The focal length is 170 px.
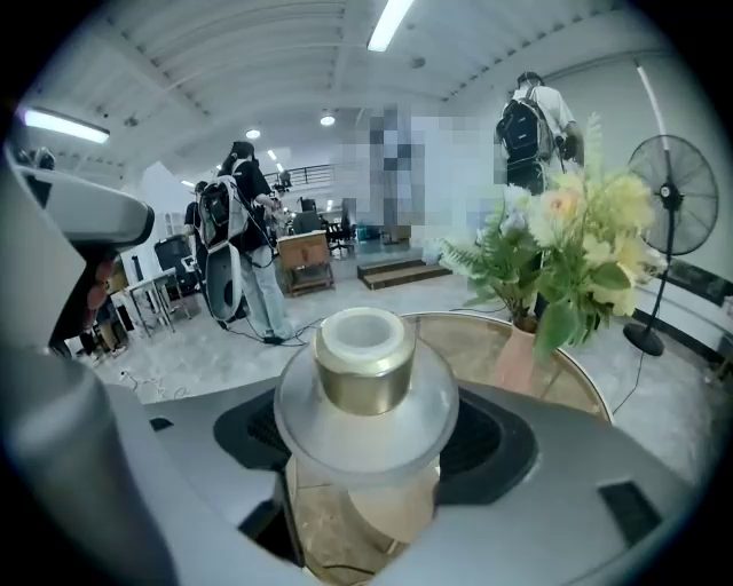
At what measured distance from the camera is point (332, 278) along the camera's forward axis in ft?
7.692

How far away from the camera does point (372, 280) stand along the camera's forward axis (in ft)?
6.722

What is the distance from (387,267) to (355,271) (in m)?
0.515

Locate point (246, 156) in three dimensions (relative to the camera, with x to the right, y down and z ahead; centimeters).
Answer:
(-79.4, -88.6, 81.5)

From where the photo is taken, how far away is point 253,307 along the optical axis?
1.122 m

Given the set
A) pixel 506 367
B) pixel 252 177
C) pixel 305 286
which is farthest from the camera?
pixel 305 286

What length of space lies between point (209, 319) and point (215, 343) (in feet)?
2.824

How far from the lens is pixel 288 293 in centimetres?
214.8

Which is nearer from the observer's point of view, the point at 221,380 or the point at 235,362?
the point at 221,380

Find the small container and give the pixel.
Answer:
(363,367)

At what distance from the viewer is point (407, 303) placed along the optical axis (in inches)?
61.43

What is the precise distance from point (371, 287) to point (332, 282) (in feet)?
2.138

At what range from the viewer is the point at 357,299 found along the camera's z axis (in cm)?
181.0

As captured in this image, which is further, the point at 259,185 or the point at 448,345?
the point at 259,185

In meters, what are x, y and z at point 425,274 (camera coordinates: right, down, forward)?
(0.730, -0.222, 2.138)

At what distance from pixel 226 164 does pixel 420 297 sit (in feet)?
6.260

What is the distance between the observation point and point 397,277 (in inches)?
80.99

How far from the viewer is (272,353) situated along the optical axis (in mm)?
1103
